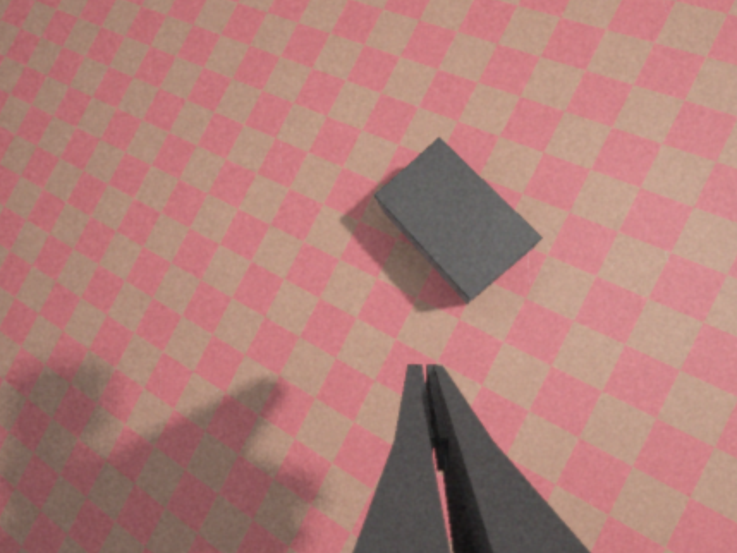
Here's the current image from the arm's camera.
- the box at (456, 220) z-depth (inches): 6.3
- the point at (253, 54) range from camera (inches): 9.1
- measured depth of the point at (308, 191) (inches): 8.1
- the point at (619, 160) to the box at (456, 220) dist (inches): 3.5
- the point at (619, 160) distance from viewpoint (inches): 6.7
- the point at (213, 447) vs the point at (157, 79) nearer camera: point at (213, 447)
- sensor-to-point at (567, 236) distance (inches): 6.7
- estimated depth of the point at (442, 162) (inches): 6.5
